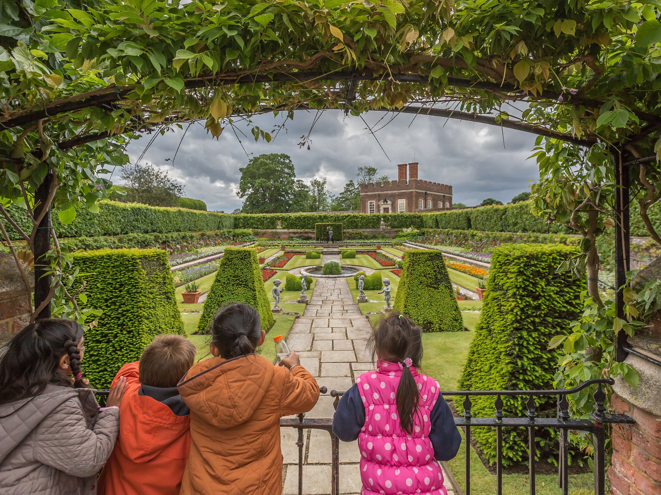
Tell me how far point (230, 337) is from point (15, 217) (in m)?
9.61

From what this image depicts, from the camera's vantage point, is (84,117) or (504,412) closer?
(84,117)

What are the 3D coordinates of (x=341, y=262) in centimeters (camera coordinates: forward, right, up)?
(1788, 59, -80)

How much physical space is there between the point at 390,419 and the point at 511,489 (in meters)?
2.24

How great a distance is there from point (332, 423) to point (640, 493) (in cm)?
166

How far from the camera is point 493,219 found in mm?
20255

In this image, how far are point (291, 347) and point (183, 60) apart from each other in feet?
17.4

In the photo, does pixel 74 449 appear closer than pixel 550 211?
Yes

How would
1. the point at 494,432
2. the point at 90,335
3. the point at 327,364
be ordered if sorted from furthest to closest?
the point at 327,364 > the point at 90,335 > the point at 494,432

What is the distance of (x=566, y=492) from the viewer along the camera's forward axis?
1901mm

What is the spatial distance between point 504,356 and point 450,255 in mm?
16208

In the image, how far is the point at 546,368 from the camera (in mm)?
3121

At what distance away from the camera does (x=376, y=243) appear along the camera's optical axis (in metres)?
26.3

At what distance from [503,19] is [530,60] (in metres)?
0.21

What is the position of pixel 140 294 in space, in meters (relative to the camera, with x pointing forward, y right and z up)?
(3.97, -2.29, -0.57)

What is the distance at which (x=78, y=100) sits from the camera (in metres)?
1.51

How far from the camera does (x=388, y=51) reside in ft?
4.59

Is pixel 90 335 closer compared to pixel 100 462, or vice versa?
pixel 100 462

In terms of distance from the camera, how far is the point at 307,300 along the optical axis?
9363 mm

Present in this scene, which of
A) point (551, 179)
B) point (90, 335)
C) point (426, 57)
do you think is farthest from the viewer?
point (90, 335)

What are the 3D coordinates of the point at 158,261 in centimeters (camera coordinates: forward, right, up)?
(457, -238, -19)

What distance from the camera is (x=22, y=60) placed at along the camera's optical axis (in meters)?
1.27

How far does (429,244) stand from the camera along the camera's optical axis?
24.9 meters
